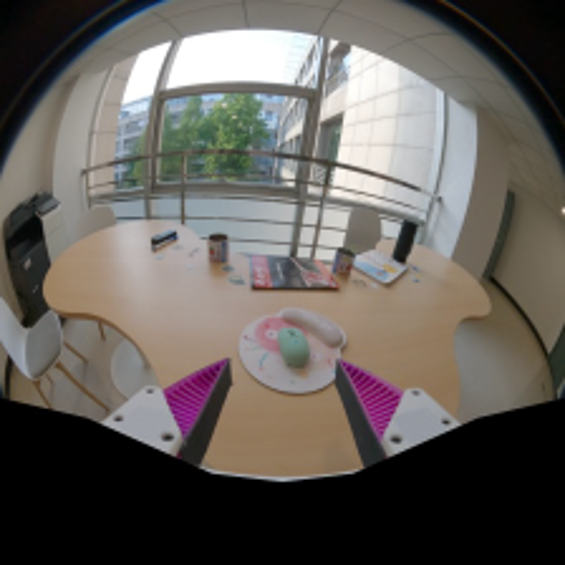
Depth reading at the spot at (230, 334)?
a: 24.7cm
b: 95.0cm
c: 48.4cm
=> c
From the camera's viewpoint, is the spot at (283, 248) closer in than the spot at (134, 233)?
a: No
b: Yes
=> a
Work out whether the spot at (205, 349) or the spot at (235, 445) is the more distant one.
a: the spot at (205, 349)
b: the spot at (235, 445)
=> a
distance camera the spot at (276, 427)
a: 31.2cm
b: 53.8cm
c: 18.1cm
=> a
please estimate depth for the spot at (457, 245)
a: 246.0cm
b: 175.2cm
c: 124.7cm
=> b
